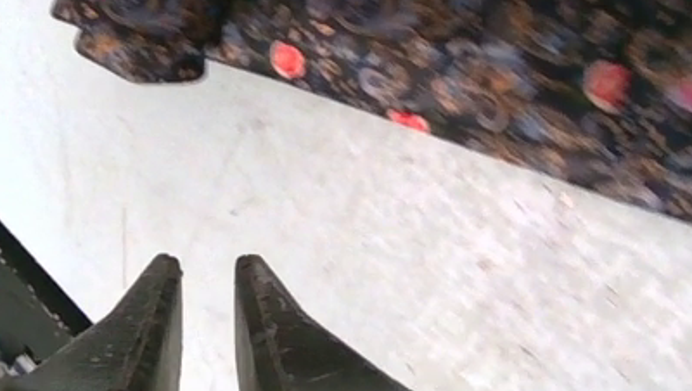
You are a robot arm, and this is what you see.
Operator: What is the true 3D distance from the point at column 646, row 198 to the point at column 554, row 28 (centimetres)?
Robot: 4.2 centimetres
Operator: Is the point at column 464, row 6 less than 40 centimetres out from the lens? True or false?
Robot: true
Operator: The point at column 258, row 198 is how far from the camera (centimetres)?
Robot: 25.3 centimetres
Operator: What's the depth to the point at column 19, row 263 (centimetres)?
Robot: 35.7 centimetres
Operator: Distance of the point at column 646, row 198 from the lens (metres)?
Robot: 0.177 metres
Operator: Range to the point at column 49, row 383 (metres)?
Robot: 0.079 metres
